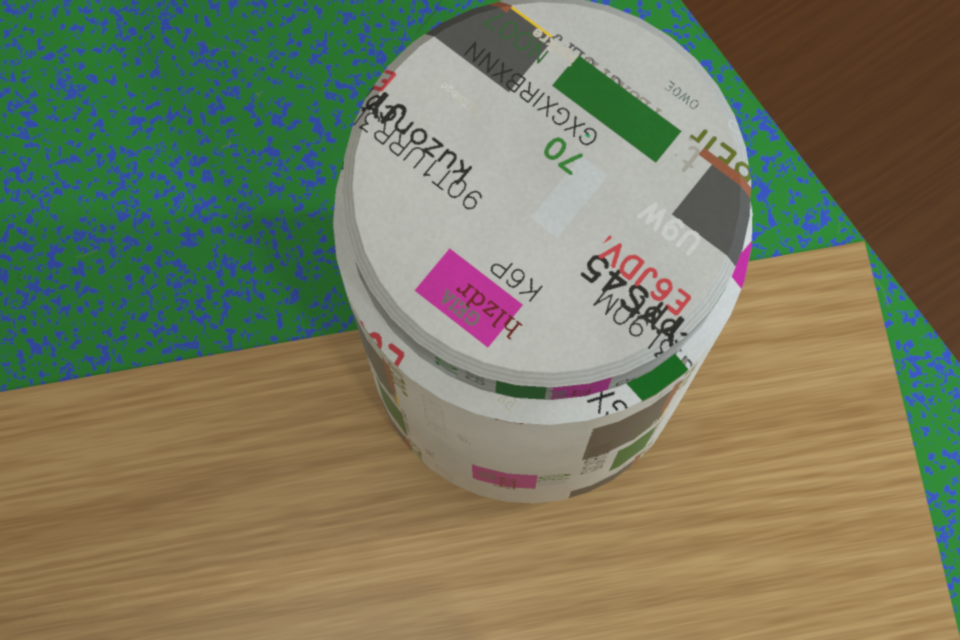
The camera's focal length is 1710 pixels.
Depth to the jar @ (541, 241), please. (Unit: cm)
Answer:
Somewhere near 27.8 centimetres.
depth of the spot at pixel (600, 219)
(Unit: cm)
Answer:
Approximately 27.8 centimetres.
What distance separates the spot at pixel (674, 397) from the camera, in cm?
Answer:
It's about 32.3 centimetres away.
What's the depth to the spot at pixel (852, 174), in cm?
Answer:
Estimated at 130.6 centimetres.
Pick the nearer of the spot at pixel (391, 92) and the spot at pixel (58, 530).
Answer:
I'd say the spot at pixel (391, 92).
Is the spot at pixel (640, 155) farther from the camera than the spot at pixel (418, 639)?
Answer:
no
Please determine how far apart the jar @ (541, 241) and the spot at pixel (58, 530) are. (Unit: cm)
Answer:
approx 17.2 centimetres
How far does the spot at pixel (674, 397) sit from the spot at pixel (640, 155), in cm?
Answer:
Best guess: 6.0 centimetres.
